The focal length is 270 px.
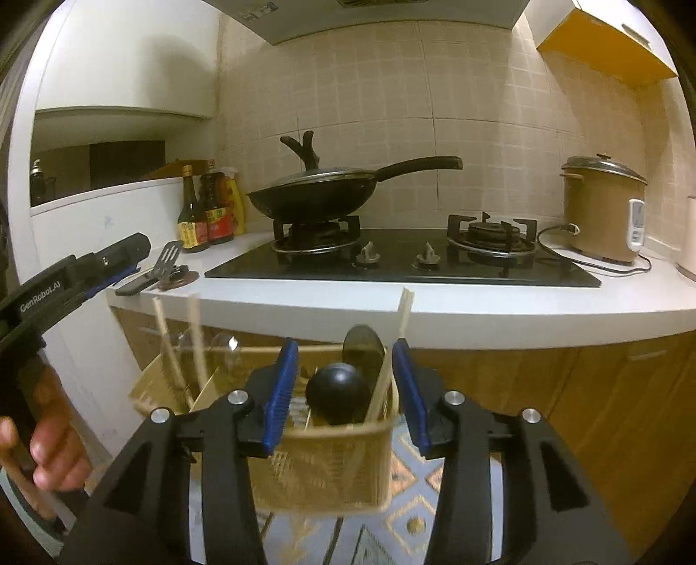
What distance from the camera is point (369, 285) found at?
37.3 centimetres

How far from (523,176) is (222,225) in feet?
3.26

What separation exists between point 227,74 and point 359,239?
917 millimetres

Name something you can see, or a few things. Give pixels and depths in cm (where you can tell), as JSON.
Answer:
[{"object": "black ladle", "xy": [337, 391], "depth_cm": 14.3}, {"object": "tan mesh utensil basket", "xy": [322, 465]}, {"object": "dark spoon", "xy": [363, 346], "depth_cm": 16.5}]

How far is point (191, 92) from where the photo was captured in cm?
67.0

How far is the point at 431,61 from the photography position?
1.986 feet

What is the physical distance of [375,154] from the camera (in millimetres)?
778

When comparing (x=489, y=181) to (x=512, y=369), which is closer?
(x=512, y=369)

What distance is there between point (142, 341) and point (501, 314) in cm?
73.1

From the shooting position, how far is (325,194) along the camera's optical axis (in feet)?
1.61

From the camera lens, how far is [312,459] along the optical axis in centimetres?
12.4

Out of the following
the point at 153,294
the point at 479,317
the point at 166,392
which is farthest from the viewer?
the point at 153,294

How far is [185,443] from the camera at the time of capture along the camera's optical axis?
0.06 metres

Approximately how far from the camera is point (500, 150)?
2.183 feet

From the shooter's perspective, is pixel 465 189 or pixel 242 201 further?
pixel 242 201

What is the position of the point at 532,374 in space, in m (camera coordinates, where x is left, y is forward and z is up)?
(-0.266, 0.300, -0.131)

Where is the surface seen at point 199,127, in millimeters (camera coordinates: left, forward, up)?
(610, 851, 644)

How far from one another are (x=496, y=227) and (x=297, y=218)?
43.9 centimetres
